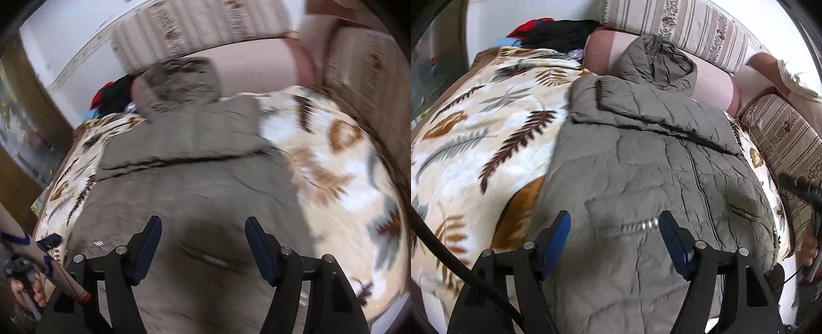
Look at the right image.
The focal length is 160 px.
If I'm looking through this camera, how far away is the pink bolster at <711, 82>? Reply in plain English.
Approximately 53.7 cm.
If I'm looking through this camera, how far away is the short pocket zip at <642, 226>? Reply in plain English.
Approximately 19.2 cm.
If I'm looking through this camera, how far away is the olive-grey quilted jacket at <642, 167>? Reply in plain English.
Approximately 24.4 cm.
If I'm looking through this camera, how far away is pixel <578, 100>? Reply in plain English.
Approximately 29.3 cm.
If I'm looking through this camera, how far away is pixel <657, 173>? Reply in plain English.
Approximately 24.5 cm.
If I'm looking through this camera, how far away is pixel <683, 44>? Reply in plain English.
Approximately 46.7 cm.
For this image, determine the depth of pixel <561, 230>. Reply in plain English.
9.4 cm.
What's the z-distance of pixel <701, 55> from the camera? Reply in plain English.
I'd estimate 50.0 cm.
